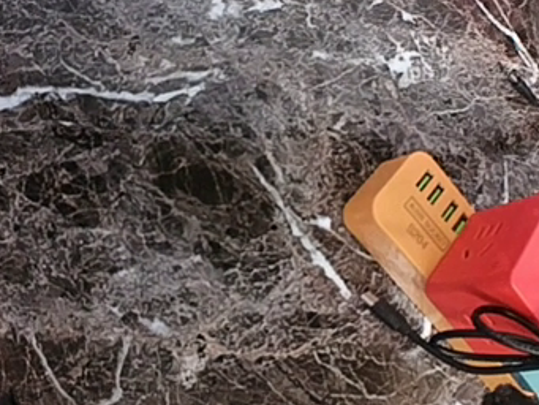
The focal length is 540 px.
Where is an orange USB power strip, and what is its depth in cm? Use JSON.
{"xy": [408, 214], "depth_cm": 24.9}
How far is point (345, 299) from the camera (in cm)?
27.0
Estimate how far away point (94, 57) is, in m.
0.26
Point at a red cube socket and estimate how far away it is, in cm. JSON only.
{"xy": [523, 257], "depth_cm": 20.0}
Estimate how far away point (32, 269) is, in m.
0.23
